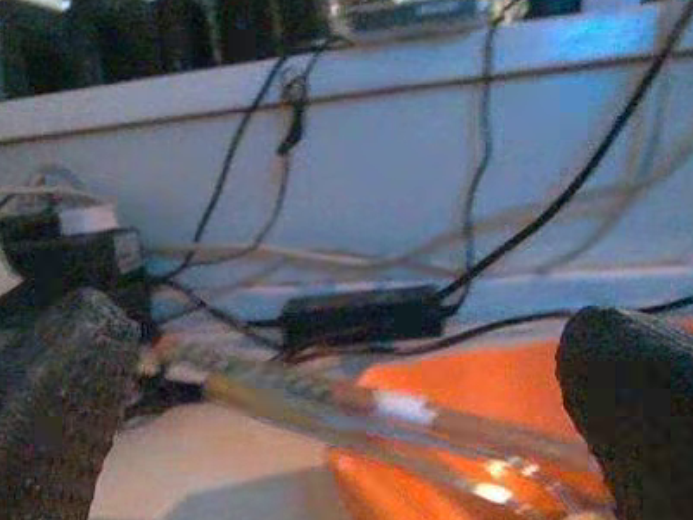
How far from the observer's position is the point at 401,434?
26.2cm

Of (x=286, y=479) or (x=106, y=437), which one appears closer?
(x=106, y=437)

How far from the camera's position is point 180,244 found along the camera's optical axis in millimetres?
652

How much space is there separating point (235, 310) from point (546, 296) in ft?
0.881

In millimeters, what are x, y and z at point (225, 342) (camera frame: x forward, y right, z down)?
(558, -97, 67)

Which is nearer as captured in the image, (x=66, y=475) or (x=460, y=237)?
(x=66, y=475)

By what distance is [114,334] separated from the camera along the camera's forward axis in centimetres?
9.2

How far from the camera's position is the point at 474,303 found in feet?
1.989

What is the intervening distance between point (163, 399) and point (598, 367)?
1.218 ft

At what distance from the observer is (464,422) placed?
10.36 inches

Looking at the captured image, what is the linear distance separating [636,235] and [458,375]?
332 millimetres

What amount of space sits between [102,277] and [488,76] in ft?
1.149

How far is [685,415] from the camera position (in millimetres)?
77

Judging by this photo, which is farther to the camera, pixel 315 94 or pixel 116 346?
pixel 315 94

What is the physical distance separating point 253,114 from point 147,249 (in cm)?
16.6

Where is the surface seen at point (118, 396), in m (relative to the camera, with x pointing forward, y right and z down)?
(0.092, -0.031, 0.019)

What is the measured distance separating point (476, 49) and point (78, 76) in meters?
0.382

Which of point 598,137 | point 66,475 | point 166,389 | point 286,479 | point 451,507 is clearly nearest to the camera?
point 66,475

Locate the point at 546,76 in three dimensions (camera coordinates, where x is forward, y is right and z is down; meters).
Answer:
(0.562, 0.155, -0.142)

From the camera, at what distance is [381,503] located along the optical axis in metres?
0.215

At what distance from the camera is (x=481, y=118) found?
1.894 feet

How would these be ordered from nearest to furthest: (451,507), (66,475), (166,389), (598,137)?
1. (66,475)
2. (451,507)
3. (166,389)
4. (598,137)

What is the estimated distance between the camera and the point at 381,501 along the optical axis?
0.217m
